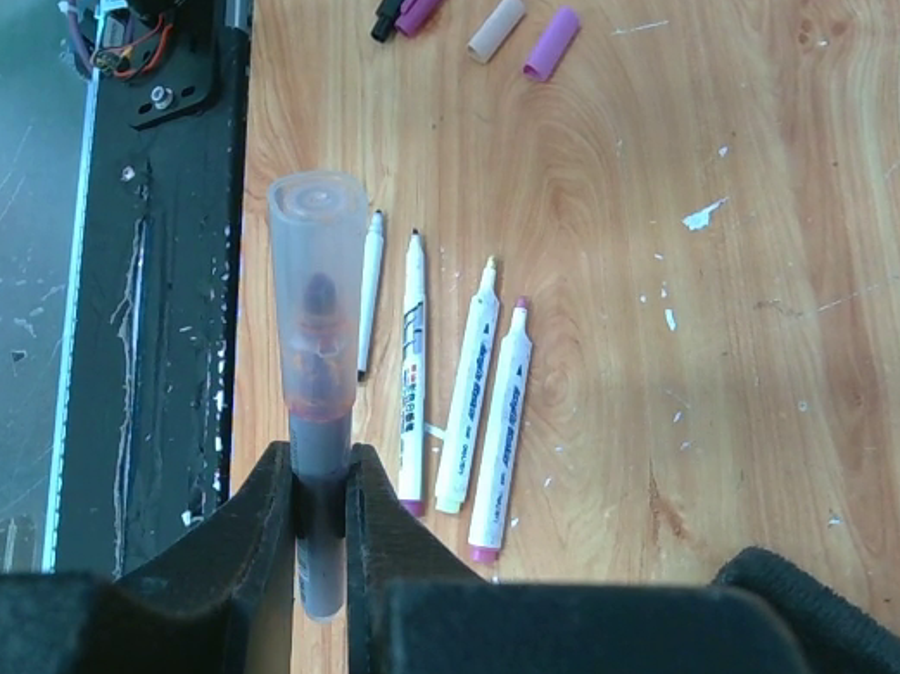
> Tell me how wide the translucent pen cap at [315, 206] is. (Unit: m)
0.011
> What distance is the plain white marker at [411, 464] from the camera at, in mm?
288
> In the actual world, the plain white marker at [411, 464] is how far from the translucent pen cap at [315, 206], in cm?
21.5
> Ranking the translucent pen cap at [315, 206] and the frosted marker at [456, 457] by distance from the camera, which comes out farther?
frosted marker
